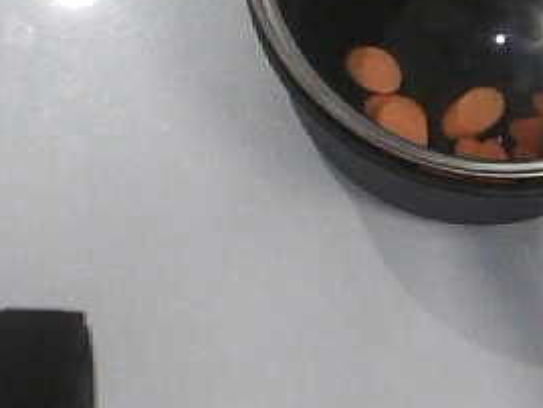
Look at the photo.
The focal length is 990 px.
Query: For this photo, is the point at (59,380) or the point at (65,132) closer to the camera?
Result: the point at (59,380)
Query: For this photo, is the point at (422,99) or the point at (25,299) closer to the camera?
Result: the point at (422,99)
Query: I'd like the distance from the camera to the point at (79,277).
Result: 40.1 cm
